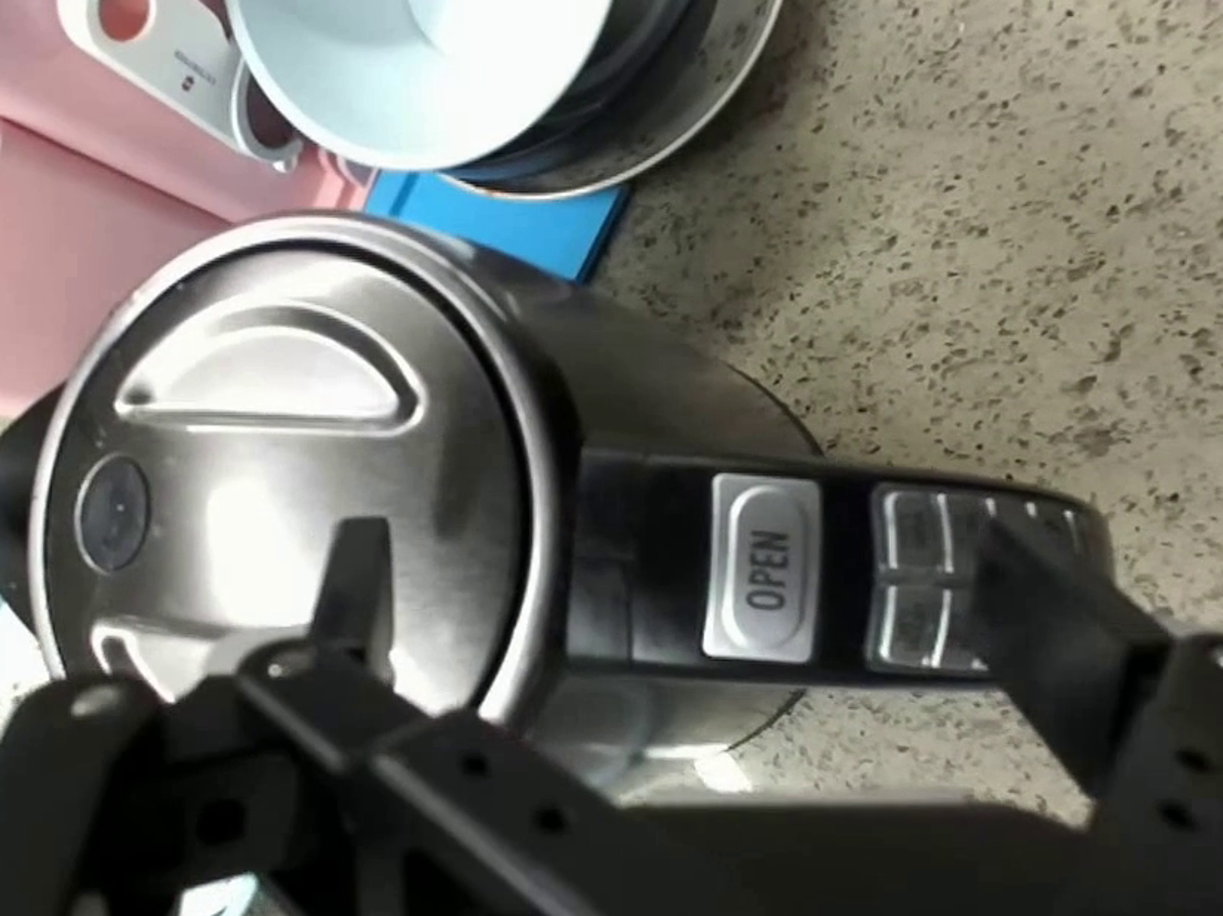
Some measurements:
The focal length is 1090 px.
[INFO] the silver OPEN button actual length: 2.9 centimeters
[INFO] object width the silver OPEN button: 1.7 centimeters
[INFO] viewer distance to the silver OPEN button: 16.9 centimeters
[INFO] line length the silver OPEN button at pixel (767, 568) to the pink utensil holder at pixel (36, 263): 29.3 centimeters
